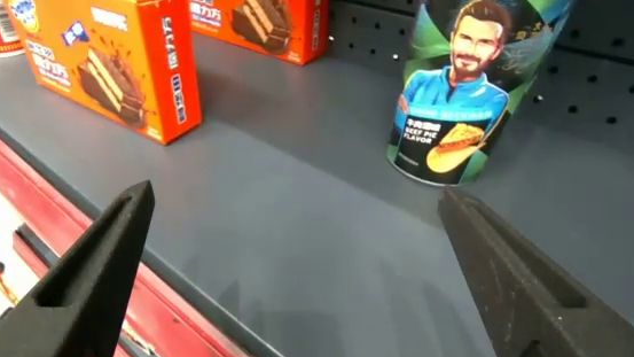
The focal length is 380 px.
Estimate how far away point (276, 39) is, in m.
0.404
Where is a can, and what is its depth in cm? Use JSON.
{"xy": [482, 41], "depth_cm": 19.7}
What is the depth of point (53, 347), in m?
0.066
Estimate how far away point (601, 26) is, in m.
0.290
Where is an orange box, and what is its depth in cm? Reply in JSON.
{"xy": [107, 46], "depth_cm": 27.5}
